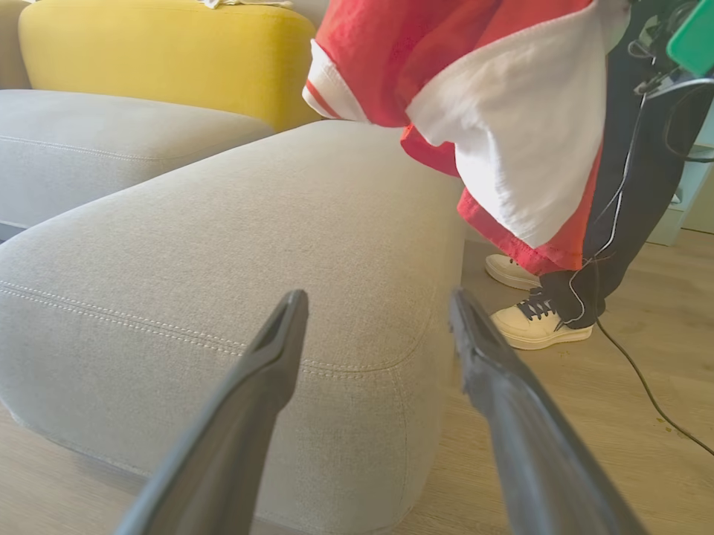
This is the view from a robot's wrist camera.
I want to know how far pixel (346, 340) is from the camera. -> It's 13.3 inches away.
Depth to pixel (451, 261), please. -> About 20.5 inches from the camera.
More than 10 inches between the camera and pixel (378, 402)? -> Yes
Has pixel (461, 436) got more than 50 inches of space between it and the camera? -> No
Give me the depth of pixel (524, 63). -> It's roughly 6.3 inches from the lens.
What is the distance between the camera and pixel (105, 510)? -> I'd say 20.7 inches.
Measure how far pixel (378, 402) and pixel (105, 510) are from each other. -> Estimated: 18.5 inches.
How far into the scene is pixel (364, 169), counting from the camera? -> Close to 27.2 inches.
